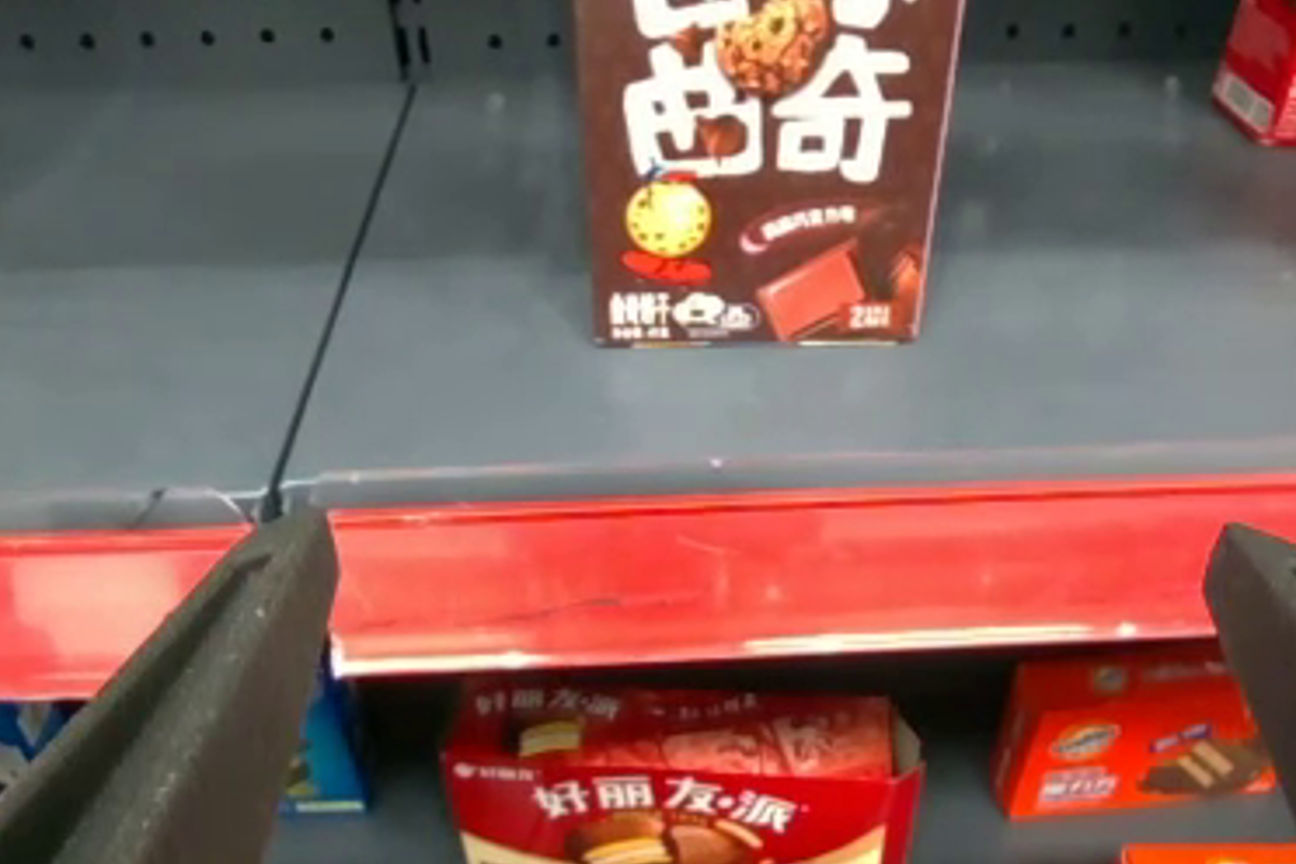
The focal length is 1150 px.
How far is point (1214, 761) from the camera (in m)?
0.693
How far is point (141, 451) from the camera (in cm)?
29.1
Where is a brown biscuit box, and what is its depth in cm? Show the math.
Location: (761, 60)
Endpoints: (587, 151), (942, 151)
Size in the image = 942 - 587 = 355 px
True size ≈ 9.0 cm
Distance from the camera = focal length × true size / size in the image = 1150 × 9.0 / 355 = 29.2 cm
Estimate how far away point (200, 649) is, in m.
0.101
